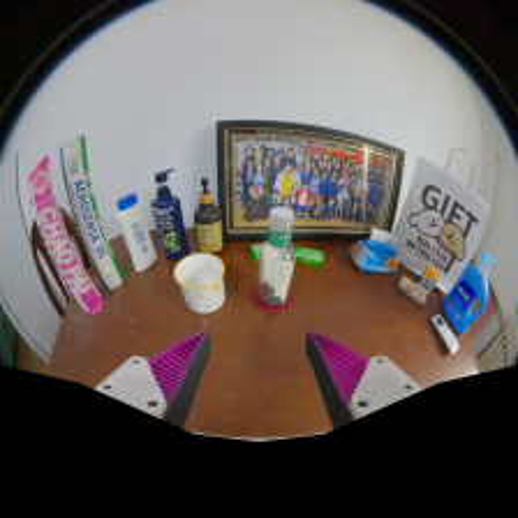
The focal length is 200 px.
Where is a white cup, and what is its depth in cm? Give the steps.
Position in the image: (197, 276)
Edges: (198, 253), (198, 313)
Span in pixels = 313 - 253 = 60 px
Real span ≈ 12.1 cm
Distance = focal length * real span / span in pixels = 200 * 12.1 / 60 = 40.3 cm
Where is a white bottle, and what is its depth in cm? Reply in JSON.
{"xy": [135, 232], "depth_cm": 41.5}
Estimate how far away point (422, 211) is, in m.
0.43
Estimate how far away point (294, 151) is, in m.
0.49
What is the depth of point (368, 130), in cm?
48.9
